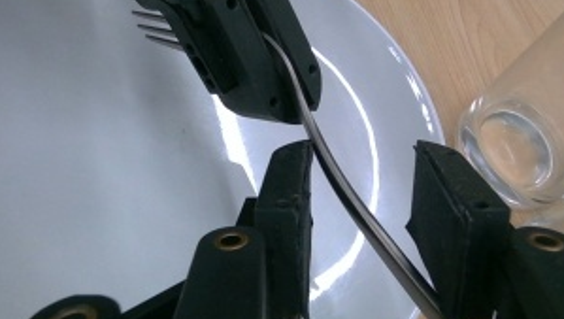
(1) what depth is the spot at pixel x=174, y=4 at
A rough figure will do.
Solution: 0.10 m.
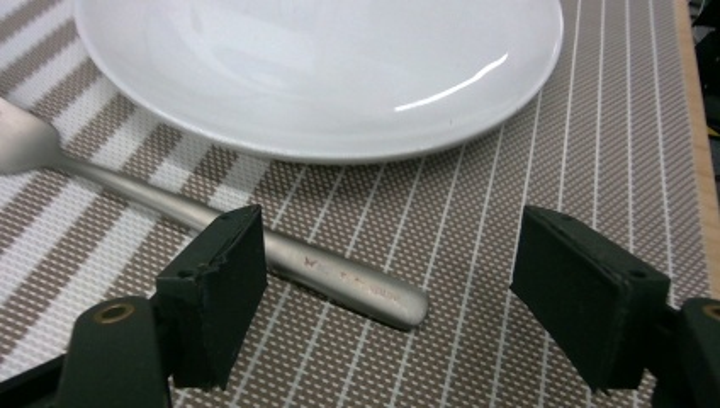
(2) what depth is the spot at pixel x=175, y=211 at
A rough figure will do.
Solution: 0.12 m.
